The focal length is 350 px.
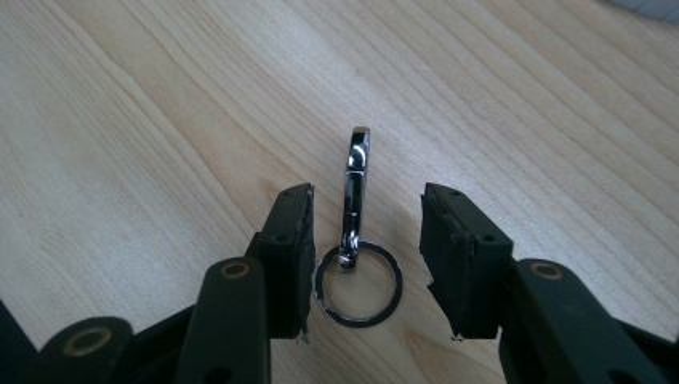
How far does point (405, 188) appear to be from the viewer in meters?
0.127

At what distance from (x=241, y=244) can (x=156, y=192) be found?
0.039 m

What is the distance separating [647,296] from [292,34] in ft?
0.524

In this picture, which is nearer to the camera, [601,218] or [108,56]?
[601,218]

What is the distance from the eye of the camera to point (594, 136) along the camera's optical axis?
0.127 m

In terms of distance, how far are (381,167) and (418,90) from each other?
3.3 centimetres

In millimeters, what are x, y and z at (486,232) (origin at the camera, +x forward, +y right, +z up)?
(74, 31, -9)

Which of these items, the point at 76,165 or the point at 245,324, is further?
the point at 76,165

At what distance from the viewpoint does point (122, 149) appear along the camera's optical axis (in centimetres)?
13.5

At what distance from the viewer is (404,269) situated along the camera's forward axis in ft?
0.402

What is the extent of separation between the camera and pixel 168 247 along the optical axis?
0.128 meters

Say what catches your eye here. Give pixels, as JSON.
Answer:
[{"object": "metal key ring clip", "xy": [356, 232]}]

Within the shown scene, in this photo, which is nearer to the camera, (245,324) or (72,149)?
(245,324)

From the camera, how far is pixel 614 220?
0.399 feet

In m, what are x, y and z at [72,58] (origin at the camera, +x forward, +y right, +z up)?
(0.143, -0.110, 0.055)

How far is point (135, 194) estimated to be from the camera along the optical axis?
0.132 metres

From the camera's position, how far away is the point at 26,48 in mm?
145

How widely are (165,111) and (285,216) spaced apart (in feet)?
0.284
